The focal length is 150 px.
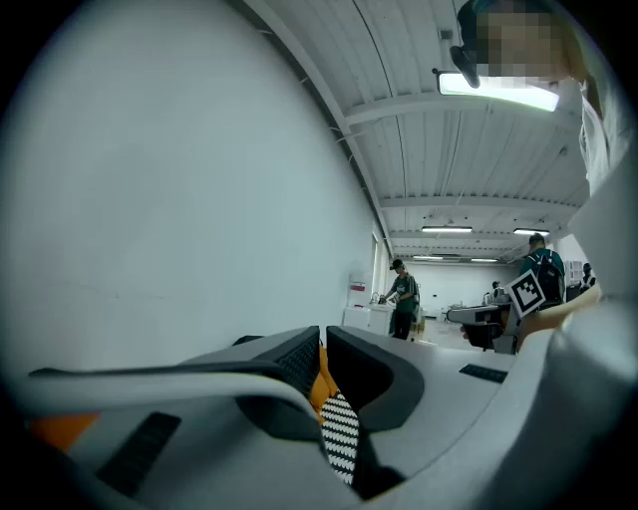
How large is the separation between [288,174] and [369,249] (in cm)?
221.6

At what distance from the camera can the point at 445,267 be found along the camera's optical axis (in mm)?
4840

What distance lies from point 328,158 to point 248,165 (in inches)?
37.25

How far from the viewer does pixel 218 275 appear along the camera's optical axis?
0.531 m

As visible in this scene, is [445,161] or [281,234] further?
[445,161]

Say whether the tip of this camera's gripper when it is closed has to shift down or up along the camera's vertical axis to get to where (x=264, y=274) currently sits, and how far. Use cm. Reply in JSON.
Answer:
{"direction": "down", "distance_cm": 5.0}

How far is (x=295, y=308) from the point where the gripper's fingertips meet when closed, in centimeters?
90.0

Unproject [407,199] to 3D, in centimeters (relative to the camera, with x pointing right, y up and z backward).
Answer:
(163.4, 102.4, -250.8)

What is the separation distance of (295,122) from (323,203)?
672 mm

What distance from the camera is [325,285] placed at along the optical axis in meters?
1.285

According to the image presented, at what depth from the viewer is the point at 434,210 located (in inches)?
107.35

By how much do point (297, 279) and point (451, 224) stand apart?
3986 millimetres

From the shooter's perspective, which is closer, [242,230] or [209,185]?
[209,185]

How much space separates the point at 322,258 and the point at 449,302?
6236 millimetres

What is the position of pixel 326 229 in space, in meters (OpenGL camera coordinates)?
(0.055, 0.213, -1.291)

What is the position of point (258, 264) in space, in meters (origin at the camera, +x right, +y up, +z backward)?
(-0.300, -0.051, -0.703)

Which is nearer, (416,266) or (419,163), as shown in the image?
(419,163)

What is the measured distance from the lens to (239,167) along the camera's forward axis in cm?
57.8

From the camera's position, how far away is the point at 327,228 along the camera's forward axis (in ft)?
4.266

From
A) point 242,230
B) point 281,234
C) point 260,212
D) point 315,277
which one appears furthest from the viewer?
point 315,277

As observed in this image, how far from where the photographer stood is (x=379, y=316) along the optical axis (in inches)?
91.01

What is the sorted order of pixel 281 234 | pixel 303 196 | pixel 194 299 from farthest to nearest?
pixel 303 196
pixel 281 234
pixel 194 299

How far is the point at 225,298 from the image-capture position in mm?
552

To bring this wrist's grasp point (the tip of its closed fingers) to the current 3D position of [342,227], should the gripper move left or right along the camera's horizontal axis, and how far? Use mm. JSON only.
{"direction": "right", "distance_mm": 232}

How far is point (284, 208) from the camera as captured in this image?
849 millimetres

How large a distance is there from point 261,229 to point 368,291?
1386 mm

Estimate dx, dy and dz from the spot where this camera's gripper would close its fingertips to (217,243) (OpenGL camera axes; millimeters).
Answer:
(-412, 95, -417)
